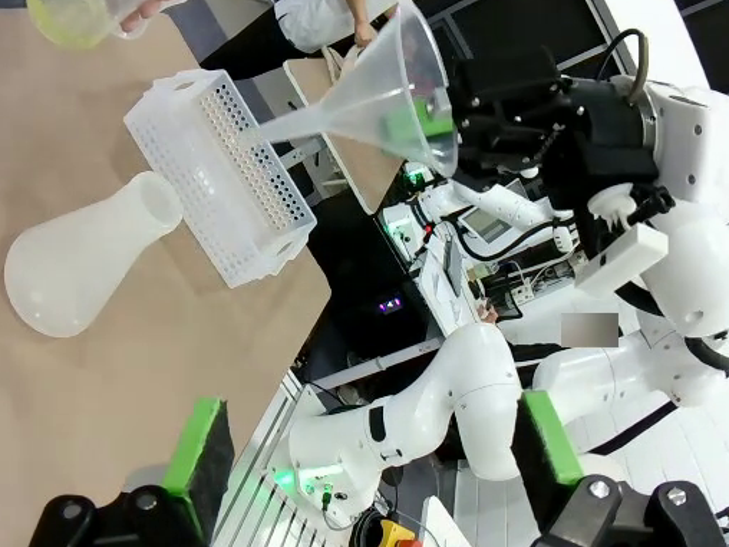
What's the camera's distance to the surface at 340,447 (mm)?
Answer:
802 mm or so.
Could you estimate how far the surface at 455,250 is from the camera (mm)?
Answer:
2468 mm from the camera.
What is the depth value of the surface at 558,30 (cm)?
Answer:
375.8 cm, roughly.
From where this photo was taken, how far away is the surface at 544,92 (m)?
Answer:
About 0.285 m from the camera.
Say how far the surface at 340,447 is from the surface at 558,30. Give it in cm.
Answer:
407.2 cm or so.
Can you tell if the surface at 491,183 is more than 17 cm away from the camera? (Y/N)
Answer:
Y
